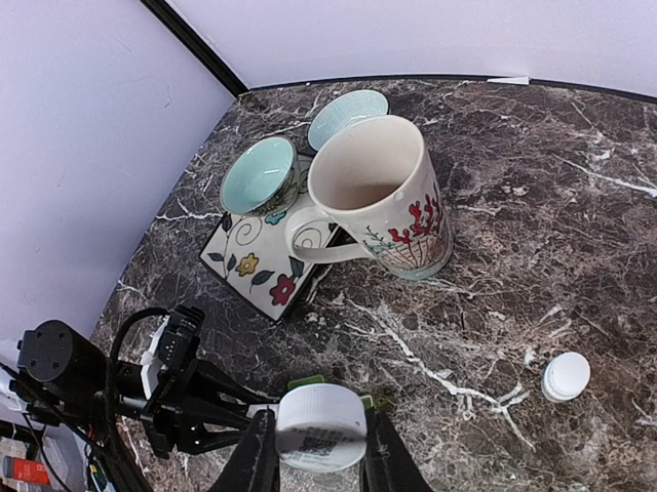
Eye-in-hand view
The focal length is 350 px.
In camera coordinates, pixel (584, 42) has a depth of 11.2 inches.
The distance from the camera to pixel (128, 312) is 23.1 inches.
A string stretched from pixel (275, 19) to pixel (51, 54) would measure 17.7 inches.
